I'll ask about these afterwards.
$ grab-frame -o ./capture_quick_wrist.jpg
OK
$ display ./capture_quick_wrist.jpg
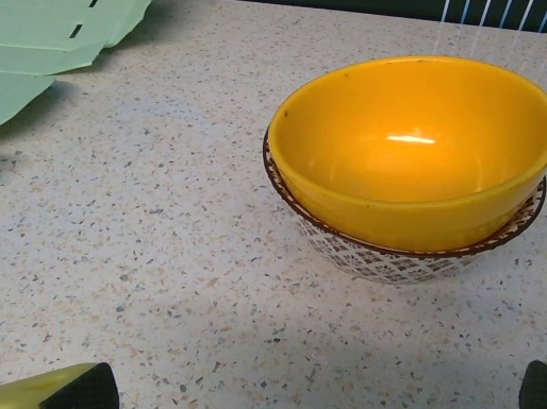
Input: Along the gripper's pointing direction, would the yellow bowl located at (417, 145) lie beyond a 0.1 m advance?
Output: Yep.
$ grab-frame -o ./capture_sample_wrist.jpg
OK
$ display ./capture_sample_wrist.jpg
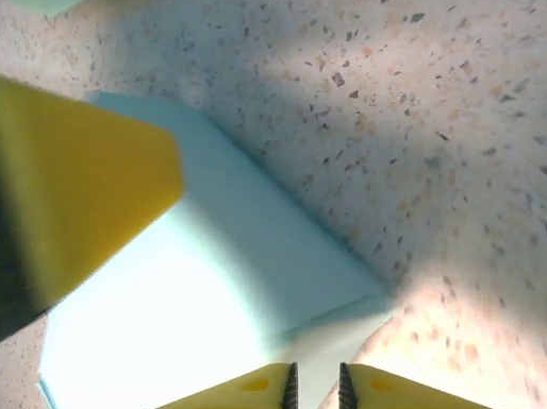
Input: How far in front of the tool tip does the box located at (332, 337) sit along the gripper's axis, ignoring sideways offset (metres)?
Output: 0.021 m.
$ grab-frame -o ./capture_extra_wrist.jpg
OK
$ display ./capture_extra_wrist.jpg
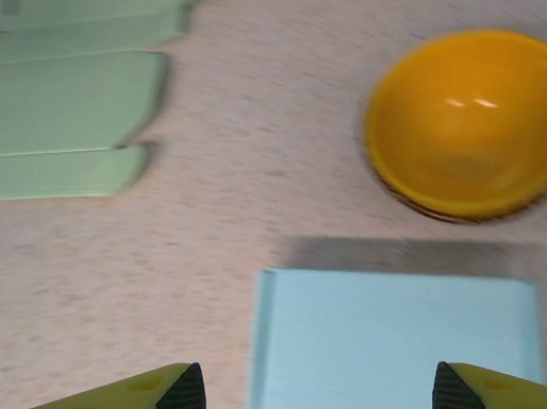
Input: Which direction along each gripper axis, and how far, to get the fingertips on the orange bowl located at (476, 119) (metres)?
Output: 0.098 m to the right; 0.021 m up; 0.189 m forward.
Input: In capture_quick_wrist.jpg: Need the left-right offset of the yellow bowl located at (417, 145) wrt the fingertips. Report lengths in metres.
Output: 0.049 m to the right.
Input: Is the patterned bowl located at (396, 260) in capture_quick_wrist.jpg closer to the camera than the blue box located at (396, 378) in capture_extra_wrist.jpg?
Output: Yep.
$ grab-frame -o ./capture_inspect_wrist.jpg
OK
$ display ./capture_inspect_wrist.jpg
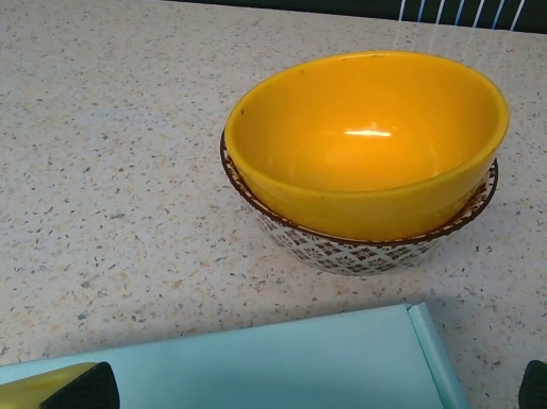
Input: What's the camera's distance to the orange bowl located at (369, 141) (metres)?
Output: 0.208 m.
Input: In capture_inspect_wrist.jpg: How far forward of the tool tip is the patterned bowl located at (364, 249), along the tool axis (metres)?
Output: 0.060 m.
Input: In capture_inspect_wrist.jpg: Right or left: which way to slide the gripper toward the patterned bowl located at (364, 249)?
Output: Right.
